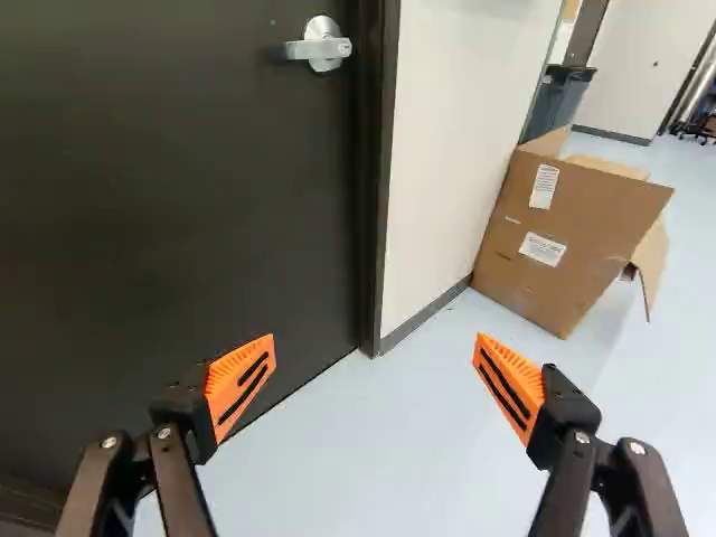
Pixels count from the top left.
Tell me the distance from the viewpoint to the surface at (562, 482).
[A] 8.8 cm
[B] 13.4 cm
-> [A]
farther from camera: the surface at (199, 349) or the surface at (451, 285)?
[A] the surface at (199, 349)
[B] the surface at (451, 285)
-> [B]
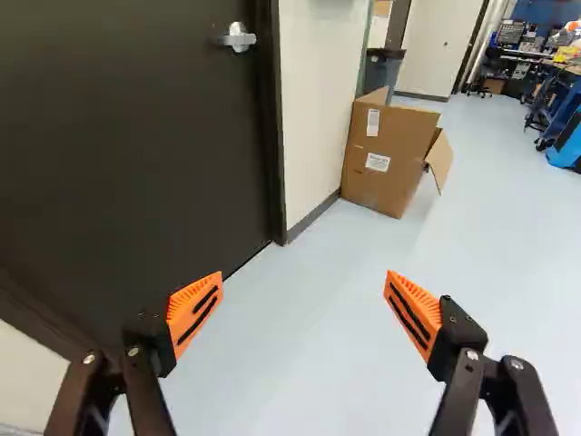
Tell me the distance from the viewpoint to the surface at (166, 421).
[A] 12.1 cm
[B] 7.9 cm
-> [B]
farther from camera: the surface at (489, 257) or the surface at (62, 421)?
[A] the surface at (62, 421)
[B] the surface at (489, 257)
-> [B]
